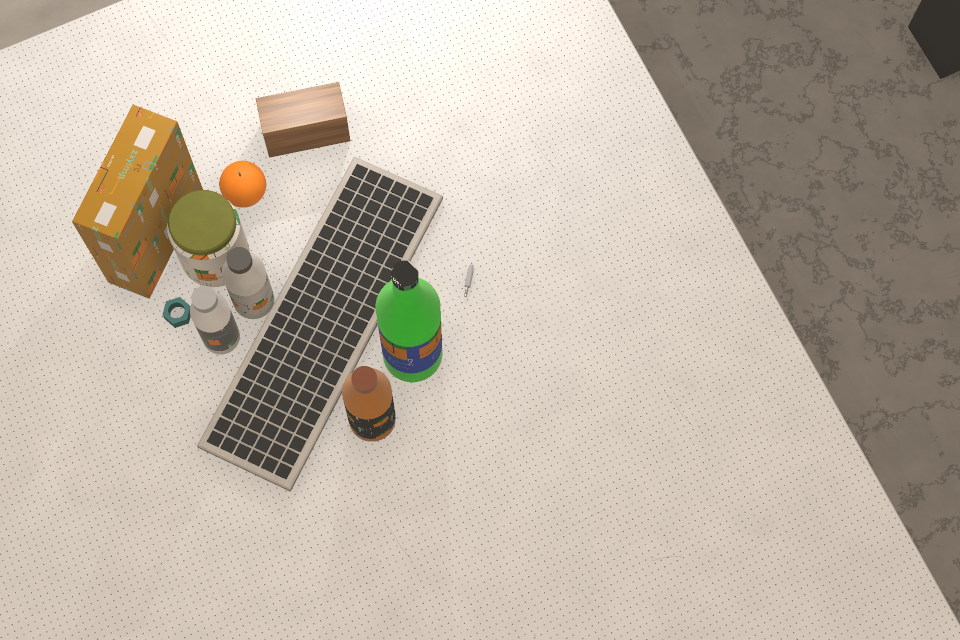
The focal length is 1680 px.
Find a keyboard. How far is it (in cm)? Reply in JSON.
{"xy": [319, 325], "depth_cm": 213.4}
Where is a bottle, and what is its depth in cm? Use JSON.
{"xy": [369, 404], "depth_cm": 197.0}
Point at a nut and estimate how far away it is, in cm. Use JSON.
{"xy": [173, 305], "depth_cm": 214.8}
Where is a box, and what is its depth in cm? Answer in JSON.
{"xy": [136, 200], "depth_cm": 197.3}
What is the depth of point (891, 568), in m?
2.060
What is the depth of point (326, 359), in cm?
211.9
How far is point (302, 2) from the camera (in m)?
2.297
